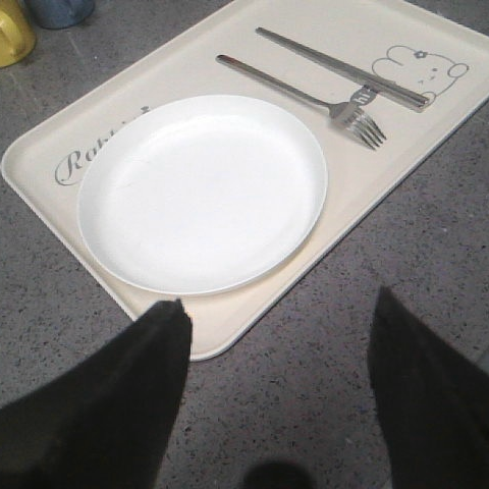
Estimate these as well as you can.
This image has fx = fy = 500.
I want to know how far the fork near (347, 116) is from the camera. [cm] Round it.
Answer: 40
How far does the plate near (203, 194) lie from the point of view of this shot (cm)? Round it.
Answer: 38
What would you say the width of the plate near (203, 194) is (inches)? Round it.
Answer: 7
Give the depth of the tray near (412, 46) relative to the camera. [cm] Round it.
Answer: 46
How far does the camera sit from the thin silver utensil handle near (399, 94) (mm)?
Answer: 424
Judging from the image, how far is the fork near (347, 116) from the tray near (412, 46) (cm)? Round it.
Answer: 12
